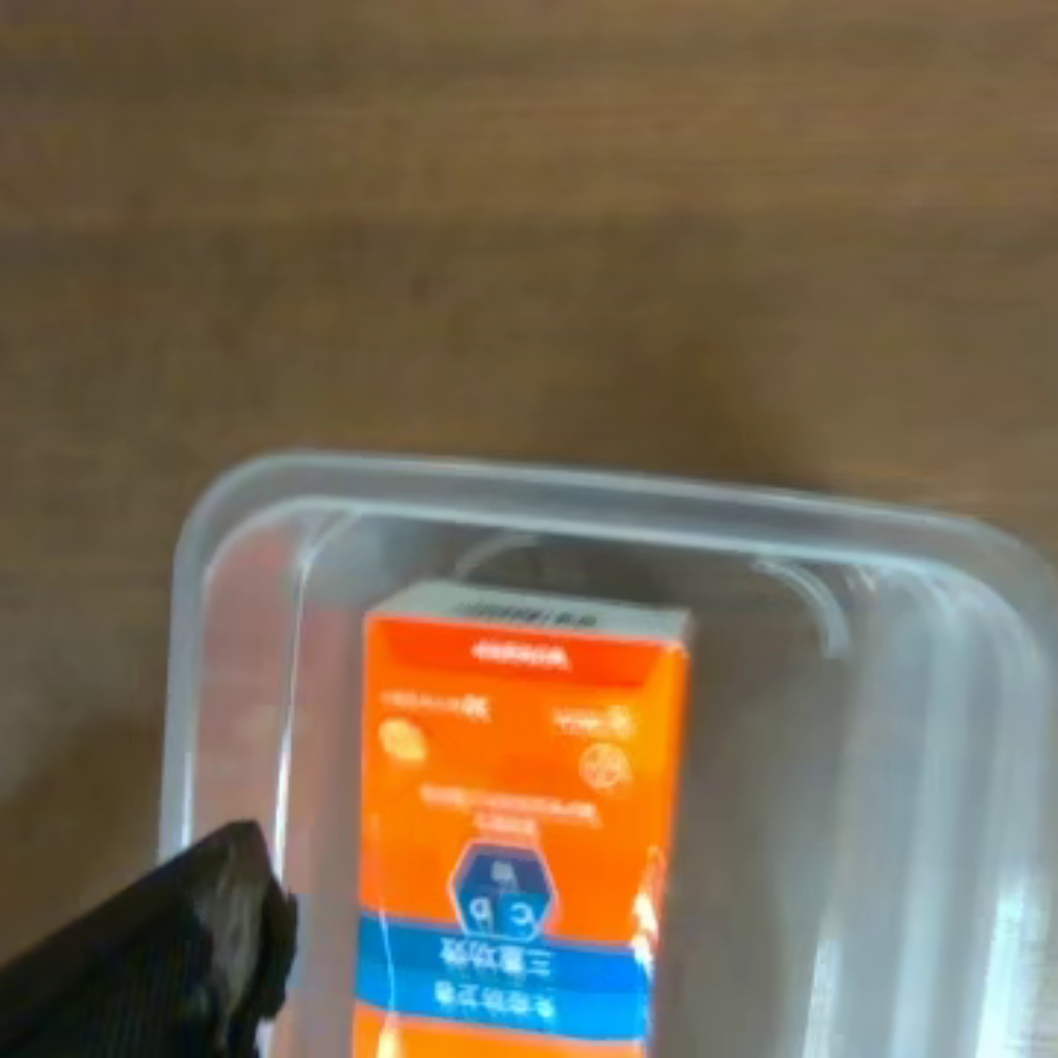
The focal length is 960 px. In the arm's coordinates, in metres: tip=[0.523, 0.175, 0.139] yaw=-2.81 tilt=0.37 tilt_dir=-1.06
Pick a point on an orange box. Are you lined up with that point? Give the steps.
Orange box: at (521, 686)
Going straight down, the gripper lands at: (664, 703)
Gap right in the image ≈ -0.024 m
Gap up in the image ≈ 0.003 m
Image right, in the arm's axes = (cos(yaw), sin(yaw)) = (cos(-2.81), sin(-2.81)) = (-0.946, -0.326)
Image up, in the arm's axes = (-sin(yaw), cos(yaw)) = (0.326, -0.946)
Move = gap right × image right + gap up × image up = -0.024 × (-0.946, -0.326) + 0.003 × (0.326, -0.946) = (0.024, 0.005) m
Goal = tip + move = (0.523, 0.175) + (0.024, 0.005) = (0.547, 0.180) m
Distance to move = √(0.024² + 0.005²) = 0.025 m
Lined up (within 0.02 m)? 0.025 ≥ 0.02, so no
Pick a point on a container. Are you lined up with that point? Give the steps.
Container: at (874, 762)
Going straight down, the gripper lands at: (664, 703)
Gap right in the image ≈ 0.049 m
Gap up in the image ≈ -0.033 m
Image right, in the arm's axes = (cos(yaw), sin(yaw)) = (cos(-2.81), sin(-2.81)) = (-0.946, -0.326)
Image up, in the arm's axes = (-sin(yaw), cos(yaw)) = (0.326, -0.946)
Move = gap right × image right + gap up × image up = 0.049 × (-0.946, -0.326) + (-0.033) × (0.326, -0.946) = (-0.057, 0.015) m
Goal = tip + move = (0.523, 0.175) + (-0.057, 0.015) = (0.466, 0.190) m
Distance to move = √((-0.057)² + 0.015²) = 0.059 m
Lined up (within 0.02 m)? 0.059 ≥ 0.02, so no
